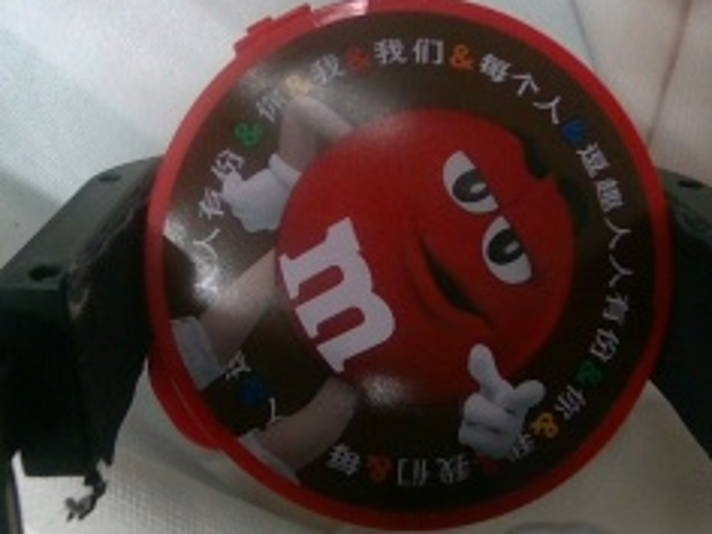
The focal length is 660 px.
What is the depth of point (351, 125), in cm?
8.3
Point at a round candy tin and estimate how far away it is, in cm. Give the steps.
Location: (408, 233)
Edges: (149, 262), (668, 262)
Apparent size = 668 - 149 = 519 px
True size ≈ 6.6 cm
Depth = focal length * true size / apparent size = 660 * 6.6 / 519 = 8.4 cm
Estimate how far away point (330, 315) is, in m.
0.083
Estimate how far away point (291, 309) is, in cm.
8.3
